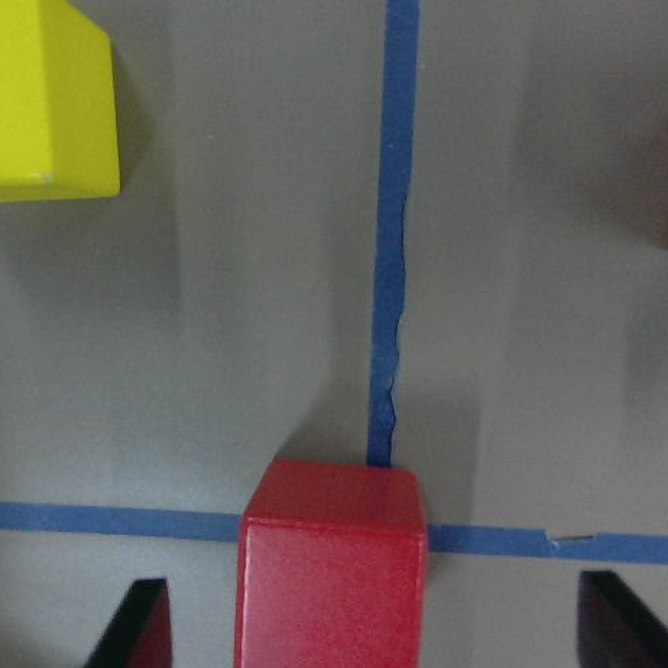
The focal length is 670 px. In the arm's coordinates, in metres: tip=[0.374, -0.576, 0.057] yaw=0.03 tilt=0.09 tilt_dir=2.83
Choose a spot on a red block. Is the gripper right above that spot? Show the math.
Red block: pixel (334, 542)
Where the gripper would land: (369, 563)
Offset right in the image: about -0.009 m
Offset up in the image: about 0.005 m
Image right, in the arm's axes = (cos(yaw), sin(yaw)) = (cos(0.03), sin(0.03)) = (1.000, 0.030)
Image up, in the arm's axes = (-sin(yaw), cos(yaw)) = (-0.030, 1.000)
Move = offset right * image right + offset up * image up = -0.009 * (1.000, 0.030) + 0.005 * (-0.030, 1.000) = (-0.009, 0.005) m
Goal = tip + move = (0.374, -0.576) + (-0.009, 0.005) = (0.365, -0.571) m
Distance to move = sqrt((-0.009)^2 + 0.005^2) = 0.010 m
Lined up (within 0.02 m)? 0.010 < 0.02, so yes
